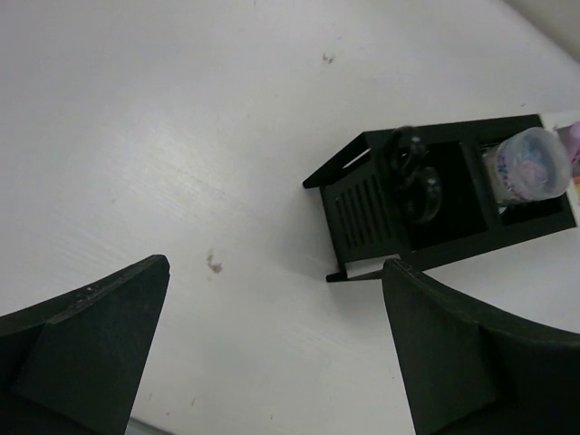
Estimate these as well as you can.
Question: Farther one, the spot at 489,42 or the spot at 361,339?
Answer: the spot at 489,42

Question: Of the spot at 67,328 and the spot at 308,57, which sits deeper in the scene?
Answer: the spot at 308,57

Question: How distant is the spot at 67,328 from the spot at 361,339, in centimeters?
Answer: roughly 31.8cm

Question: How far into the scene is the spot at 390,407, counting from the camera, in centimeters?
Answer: roughly 35.5cm

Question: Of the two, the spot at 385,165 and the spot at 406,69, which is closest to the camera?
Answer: the spot at 385,165

